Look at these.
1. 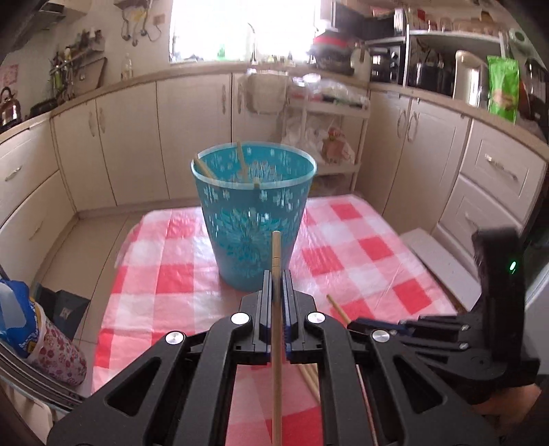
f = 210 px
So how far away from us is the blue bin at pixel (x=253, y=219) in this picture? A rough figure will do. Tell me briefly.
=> Its depth is about 7 in.
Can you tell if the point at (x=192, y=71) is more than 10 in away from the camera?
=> Yes
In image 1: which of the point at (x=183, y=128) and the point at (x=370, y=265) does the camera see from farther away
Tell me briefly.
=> The point at (x=183, y=128) is deeper.
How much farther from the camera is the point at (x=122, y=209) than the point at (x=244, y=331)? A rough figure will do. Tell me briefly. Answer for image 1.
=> The point at (x=122, y=209) is 39 in farther back.
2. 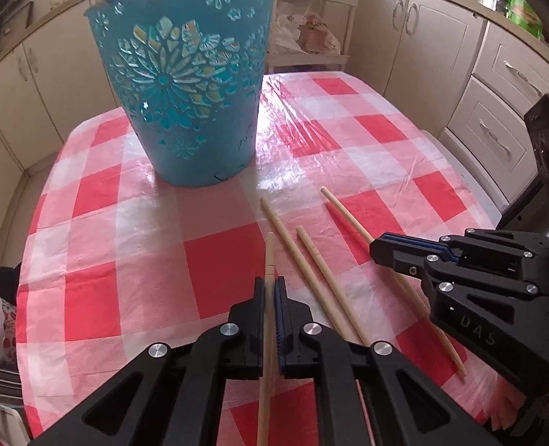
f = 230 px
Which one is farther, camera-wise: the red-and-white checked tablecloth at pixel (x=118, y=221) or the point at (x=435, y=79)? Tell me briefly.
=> It would be the point at (x=435, y=79).
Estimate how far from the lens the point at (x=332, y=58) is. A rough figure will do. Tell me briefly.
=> About 28 in.
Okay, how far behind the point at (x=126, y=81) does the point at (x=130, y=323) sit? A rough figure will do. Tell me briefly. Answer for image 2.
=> Roughly 1 in.
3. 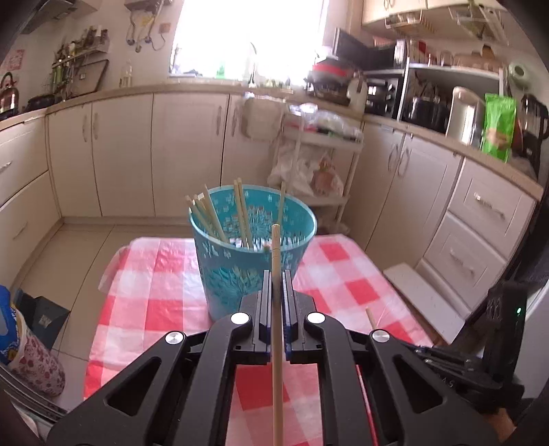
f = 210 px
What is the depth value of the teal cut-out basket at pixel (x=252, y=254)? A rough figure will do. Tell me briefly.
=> Close to 6 in.
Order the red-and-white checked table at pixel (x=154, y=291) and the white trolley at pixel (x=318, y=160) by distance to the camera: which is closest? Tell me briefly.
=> The red-and-white checked table is nearer the lens.
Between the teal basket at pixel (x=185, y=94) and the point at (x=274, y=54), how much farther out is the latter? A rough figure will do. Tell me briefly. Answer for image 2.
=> by 21 in
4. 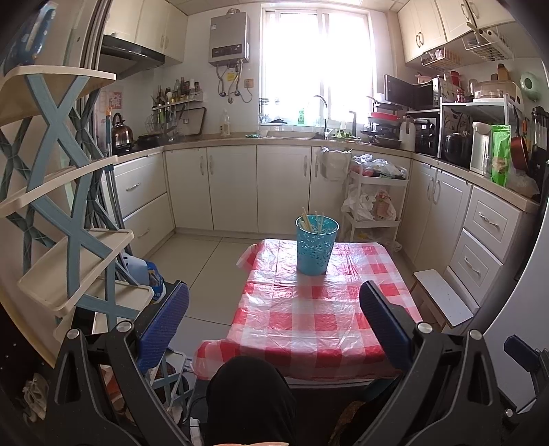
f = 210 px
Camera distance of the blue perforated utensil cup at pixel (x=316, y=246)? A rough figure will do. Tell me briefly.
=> 23 in from the camera.
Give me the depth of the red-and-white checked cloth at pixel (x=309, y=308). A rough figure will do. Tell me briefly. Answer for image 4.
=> 20 in, roughly.
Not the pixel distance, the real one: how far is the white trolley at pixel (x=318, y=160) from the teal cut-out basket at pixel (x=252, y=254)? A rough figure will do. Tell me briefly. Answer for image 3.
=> Just about 30 in.
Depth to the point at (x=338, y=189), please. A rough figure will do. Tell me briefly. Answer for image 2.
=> Approximately 7 in.
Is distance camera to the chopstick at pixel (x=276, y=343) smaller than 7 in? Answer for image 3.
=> Yes
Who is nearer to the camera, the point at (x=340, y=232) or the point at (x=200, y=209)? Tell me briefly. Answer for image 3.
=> The point at (x=200, y=209) is closest.
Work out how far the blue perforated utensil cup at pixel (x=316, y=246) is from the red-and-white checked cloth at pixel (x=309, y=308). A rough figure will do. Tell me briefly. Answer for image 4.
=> That's roughly 7 in.
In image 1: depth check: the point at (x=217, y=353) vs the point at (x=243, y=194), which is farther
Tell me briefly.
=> The point at (x=243, y=194) is further away.
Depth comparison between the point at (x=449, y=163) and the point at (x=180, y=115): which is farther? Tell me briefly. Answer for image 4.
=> The point at (x=180, y=115) is deeper.
